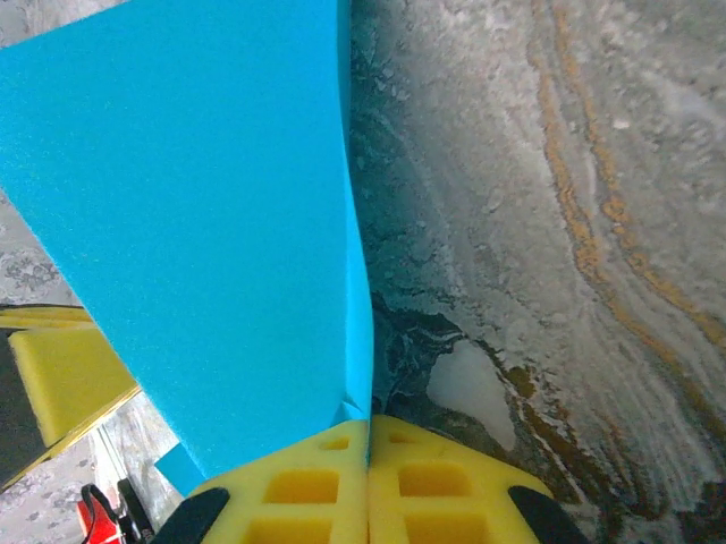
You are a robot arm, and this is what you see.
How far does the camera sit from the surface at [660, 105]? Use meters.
The surface at [660, 105] sits about 0.056 meters away.
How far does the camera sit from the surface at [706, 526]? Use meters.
The surface at [706, 526] sits about 0.060 meters away.
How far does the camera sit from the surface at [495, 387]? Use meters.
The surface at [495, 387] sits about 0.083 meters away.
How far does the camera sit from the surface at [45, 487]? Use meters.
The surface at [45, 487] sits about 0.600 meters away.
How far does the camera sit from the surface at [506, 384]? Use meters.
The surface at [506, 384] sits about 0.081 meters away.
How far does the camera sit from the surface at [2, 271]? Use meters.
The surface at [2, 271] sits about 0.493 meters away.
